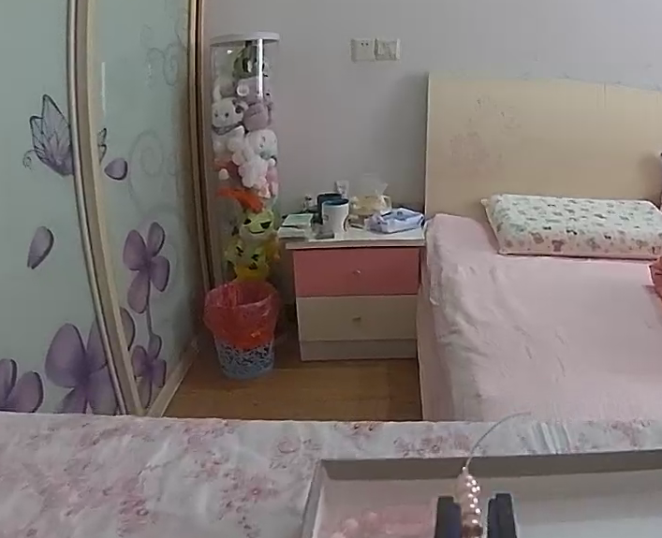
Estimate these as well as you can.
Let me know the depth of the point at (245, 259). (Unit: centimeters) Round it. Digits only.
214

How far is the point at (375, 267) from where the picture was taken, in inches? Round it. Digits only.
76

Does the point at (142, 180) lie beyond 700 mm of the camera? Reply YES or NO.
YES

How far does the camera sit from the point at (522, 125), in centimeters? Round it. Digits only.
202

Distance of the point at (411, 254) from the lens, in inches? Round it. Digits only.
75

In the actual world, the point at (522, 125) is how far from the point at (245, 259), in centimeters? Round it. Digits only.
113

